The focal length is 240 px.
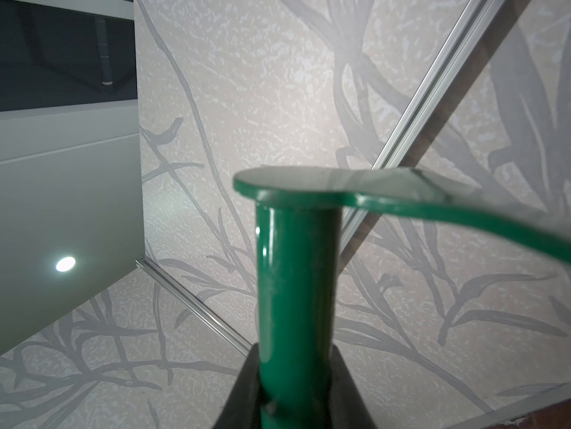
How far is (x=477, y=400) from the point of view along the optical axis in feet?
1.48

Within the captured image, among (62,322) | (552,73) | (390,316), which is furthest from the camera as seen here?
(62,322)

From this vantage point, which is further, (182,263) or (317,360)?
(182,263)

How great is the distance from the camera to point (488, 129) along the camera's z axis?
297 mm

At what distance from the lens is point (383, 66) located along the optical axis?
325 mm

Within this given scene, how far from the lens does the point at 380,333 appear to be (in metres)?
0.51

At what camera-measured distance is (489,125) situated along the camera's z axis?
295mm

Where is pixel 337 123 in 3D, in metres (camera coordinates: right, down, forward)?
(0.083, -0.136, 0.385)

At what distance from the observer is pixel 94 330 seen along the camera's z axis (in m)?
0.70

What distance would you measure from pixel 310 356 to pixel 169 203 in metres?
0.70

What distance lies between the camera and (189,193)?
0.63 metres

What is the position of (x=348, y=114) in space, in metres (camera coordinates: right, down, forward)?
(0.098, -0.144, 0.371)

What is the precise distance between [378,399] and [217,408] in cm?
43.0

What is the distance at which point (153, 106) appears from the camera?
56.4cm

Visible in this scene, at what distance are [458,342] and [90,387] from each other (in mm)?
849

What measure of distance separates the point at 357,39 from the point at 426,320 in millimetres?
457

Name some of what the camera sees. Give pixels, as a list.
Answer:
- blade [439, 207]
